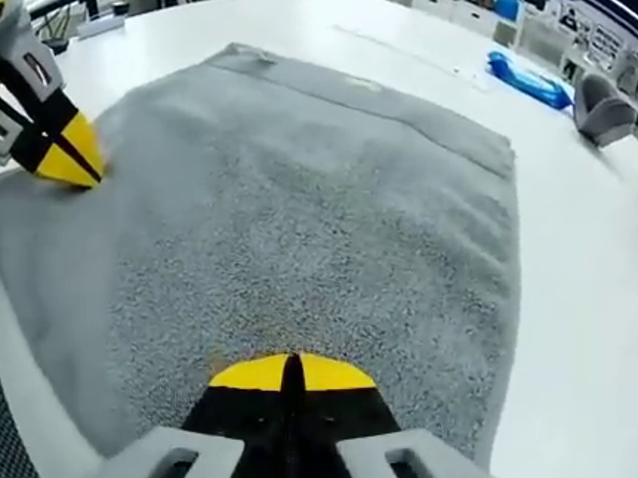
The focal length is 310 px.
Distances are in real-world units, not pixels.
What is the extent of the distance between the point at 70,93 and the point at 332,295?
0.371m

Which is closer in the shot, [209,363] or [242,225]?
[209,363]

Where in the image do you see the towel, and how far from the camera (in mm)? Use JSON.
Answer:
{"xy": [311, 227], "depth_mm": 171}

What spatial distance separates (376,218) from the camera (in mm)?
181

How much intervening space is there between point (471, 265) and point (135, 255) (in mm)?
188

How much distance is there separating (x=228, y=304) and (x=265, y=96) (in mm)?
200

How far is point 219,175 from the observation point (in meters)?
0.188

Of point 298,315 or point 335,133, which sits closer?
point 298,315

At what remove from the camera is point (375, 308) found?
14.5 centimetres

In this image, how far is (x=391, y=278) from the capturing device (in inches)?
6.16

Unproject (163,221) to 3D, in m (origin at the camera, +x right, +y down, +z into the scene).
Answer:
(-0.087, -0.009, 0.160)

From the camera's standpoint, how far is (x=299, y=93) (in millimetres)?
270

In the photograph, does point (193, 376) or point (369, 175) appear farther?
point (369, 175)

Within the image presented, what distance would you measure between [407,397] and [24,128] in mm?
251

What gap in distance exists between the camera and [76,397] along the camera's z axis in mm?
94

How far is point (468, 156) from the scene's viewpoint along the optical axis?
0.243 meters

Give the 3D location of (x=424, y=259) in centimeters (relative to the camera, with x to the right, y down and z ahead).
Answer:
(5.8, 1.2, 16.7)

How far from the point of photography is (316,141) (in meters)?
0.222
